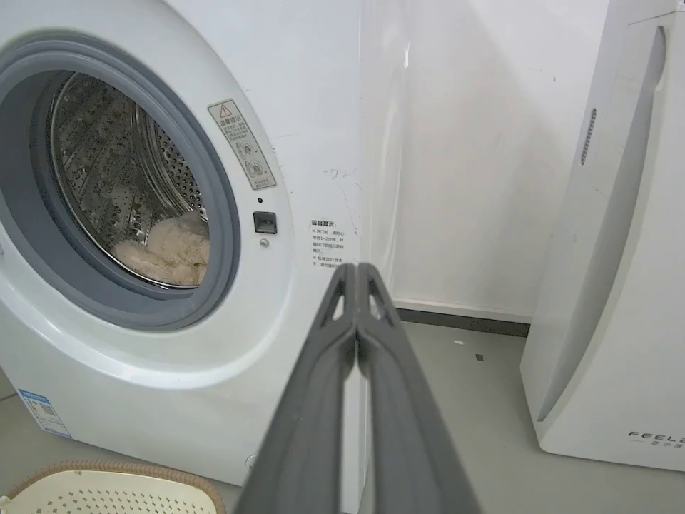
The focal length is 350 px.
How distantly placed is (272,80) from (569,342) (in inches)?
22.27

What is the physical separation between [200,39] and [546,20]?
0.62m

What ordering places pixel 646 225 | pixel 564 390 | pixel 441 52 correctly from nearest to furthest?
pixel 646 225 < pixel 564 390 < pixel 441 52

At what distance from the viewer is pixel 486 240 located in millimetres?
806

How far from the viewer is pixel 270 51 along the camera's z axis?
0.26m

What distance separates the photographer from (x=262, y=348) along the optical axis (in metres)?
0.41

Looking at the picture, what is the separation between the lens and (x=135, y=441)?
1.895 ft

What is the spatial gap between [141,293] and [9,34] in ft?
1.12

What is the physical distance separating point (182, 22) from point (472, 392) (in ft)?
2.62

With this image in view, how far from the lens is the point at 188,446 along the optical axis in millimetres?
541

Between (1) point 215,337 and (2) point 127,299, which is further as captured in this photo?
(2) point 127,299

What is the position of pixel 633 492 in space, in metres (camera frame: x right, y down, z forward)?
(0.492, 0.398, 0.557)

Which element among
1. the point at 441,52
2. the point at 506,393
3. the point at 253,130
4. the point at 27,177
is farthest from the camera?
the point at 506,393

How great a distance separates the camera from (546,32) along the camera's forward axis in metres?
0.60

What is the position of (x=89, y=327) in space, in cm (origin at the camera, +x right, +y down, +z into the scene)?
(-36.0, 10.0, 49.8)

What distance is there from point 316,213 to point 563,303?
0.47 metres

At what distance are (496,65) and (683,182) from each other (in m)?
0.41

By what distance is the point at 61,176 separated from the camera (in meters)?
0.50

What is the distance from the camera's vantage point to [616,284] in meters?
0.45

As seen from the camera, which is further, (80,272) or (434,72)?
(434,72)

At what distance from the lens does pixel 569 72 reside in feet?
2.03

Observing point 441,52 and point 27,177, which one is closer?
point 27,177

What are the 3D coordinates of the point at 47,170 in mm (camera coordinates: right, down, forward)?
(-410, -120, 482)
